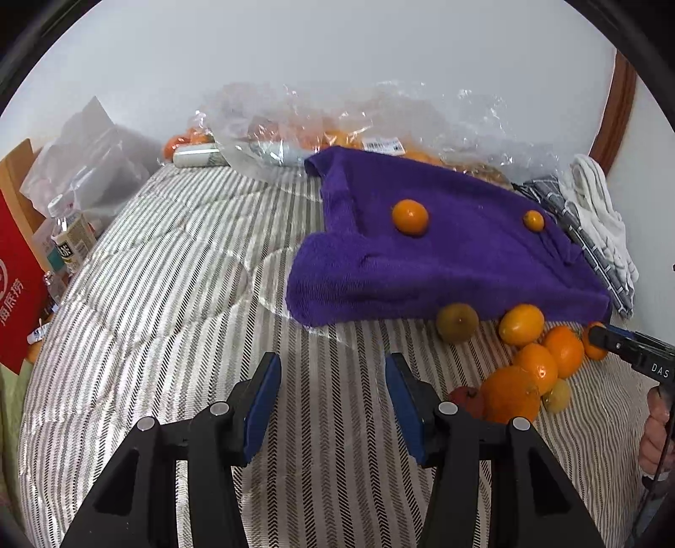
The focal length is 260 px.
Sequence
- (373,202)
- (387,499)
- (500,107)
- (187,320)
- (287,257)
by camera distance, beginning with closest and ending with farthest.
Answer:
(387,499) < (187,320) < (287,257) < (373,202) < (500,107)

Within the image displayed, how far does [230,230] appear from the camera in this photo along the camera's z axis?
0.20 metres

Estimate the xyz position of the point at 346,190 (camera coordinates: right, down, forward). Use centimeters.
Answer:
(0.9, -7.6, 18.4)

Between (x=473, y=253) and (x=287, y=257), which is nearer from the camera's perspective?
(x=287, y=257)

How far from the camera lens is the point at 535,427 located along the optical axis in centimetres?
11.5

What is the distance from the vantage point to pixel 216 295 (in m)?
0.15

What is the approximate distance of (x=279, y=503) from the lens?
0.08m

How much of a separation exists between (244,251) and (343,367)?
4.43 inches

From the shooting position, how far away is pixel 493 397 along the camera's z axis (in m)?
0.11

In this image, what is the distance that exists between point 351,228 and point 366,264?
0.03 metres

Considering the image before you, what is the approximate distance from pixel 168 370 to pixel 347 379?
0.10 meters

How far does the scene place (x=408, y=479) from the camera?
96 mm

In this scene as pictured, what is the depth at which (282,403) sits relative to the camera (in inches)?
4.59

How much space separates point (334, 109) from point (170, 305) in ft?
1.15

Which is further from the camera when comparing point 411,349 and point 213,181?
point 213,181

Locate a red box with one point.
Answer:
(16,286)

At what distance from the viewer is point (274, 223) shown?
0.21m

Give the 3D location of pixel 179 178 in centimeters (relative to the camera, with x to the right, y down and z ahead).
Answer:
(-18.8, -13.7, 25.3)
